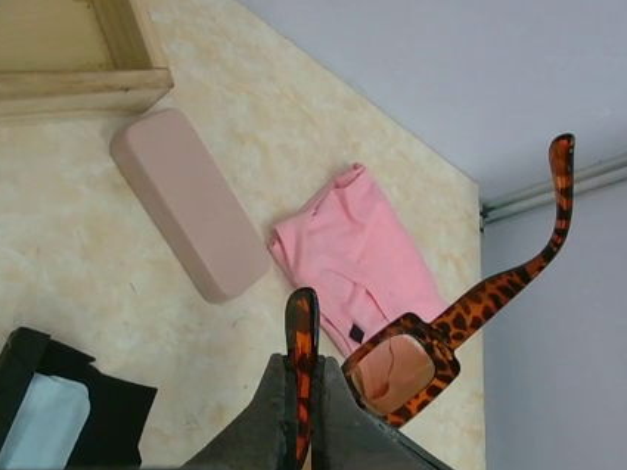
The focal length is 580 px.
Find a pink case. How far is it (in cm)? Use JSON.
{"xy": [160, 153], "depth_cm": 46.2}
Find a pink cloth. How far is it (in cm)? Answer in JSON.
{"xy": [347, 246], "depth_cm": 61.8}
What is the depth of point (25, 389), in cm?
35.3
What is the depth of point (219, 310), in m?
0.506
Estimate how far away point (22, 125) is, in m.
0.418
